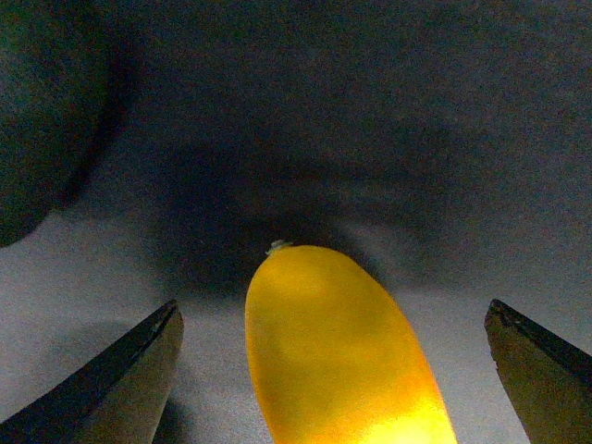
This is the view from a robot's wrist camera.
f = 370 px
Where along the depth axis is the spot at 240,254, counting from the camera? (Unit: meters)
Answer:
0.144 meters
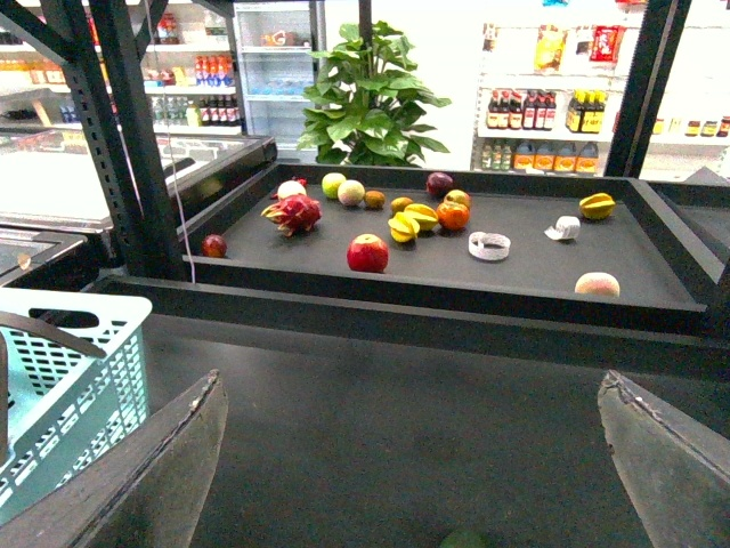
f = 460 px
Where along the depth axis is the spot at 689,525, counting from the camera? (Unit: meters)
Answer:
0.074 meters
